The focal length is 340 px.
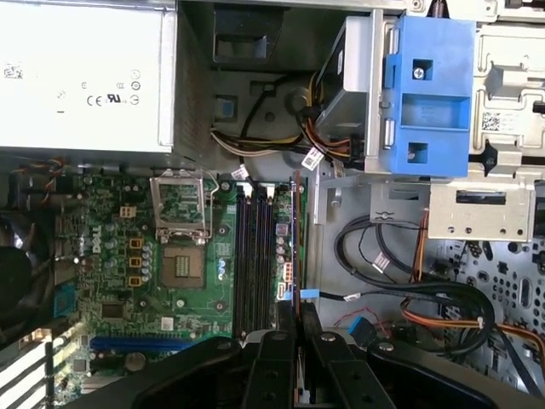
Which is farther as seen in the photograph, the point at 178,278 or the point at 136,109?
the point at 178,278

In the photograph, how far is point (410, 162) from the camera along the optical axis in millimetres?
184

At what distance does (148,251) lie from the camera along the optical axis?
1.065 ft

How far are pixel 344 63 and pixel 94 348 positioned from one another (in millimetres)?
336

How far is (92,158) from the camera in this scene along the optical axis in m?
0.251

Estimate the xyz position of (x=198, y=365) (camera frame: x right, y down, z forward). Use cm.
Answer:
(-2.1, 4.4, 9.4)

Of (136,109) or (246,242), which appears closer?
(136,109)

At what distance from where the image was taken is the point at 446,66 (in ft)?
0.569

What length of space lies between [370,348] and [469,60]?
0.157 metres

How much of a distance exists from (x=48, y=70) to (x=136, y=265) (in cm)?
19.0

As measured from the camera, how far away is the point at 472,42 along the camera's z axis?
17.4 centimetres

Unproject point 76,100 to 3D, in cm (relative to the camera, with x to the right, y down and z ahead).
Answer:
(-10.6, -5.8, 18.0)

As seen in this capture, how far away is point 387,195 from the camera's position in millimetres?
288

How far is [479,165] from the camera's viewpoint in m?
0.186

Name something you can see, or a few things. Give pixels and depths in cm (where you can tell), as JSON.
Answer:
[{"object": "motherboard", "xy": [103, 256], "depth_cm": 32.5}, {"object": "drive cage", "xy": [434, 95], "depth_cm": 17.4}, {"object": "ram", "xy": [295, 247]}, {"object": "loose cables", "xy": [383, 256]}]

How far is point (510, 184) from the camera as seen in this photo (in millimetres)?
186

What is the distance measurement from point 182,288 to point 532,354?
286 mm
